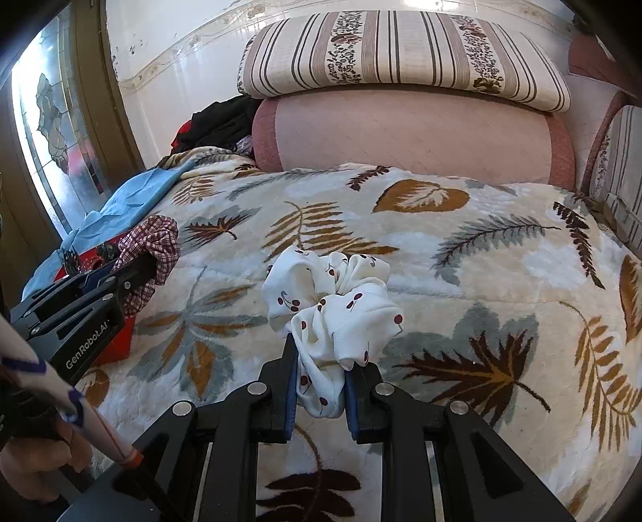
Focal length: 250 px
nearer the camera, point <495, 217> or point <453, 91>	point <495, 217>
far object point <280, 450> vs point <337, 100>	point <337, 100>
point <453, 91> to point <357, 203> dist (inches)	13
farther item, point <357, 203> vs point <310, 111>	point <310, 111>
